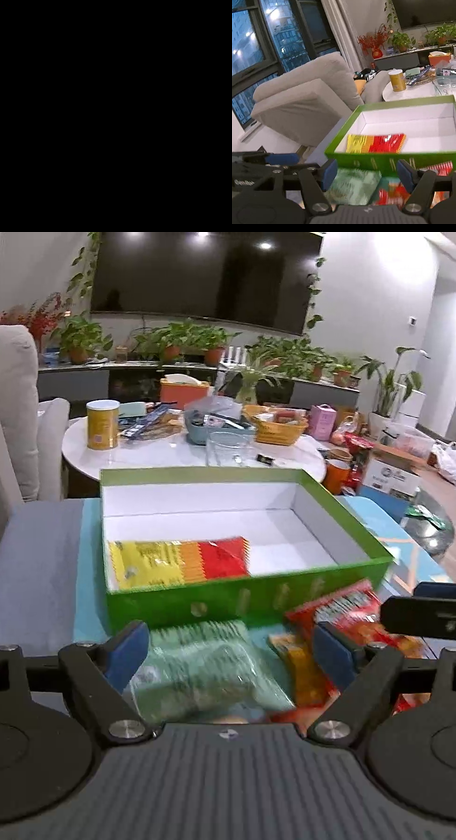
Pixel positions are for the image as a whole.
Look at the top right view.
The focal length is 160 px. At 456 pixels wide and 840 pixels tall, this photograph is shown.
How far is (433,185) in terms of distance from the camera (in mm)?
64

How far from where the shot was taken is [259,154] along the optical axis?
21.9cm

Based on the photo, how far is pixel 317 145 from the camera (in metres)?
1.032

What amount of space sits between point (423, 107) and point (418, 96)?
415 millimetres

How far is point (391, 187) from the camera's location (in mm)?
253

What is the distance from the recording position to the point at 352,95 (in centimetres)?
70.4

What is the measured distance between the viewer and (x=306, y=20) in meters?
1.832

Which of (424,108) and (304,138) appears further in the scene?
(304,138)

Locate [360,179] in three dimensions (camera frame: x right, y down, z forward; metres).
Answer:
(0.026, 0.120, 0.262)

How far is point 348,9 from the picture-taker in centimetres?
221.7

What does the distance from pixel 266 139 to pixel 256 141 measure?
0.106 metres

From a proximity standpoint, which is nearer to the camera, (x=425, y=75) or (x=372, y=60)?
(x=425, y=75)

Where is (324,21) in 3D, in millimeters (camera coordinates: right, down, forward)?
(-337, -1366, 2116)

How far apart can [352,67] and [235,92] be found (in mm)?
1713

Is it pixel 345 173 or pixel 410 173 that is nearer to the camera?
pixel 410 173

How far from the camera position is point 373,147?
31.8 cm

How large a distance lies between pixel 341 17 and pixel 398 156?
237.9 cm
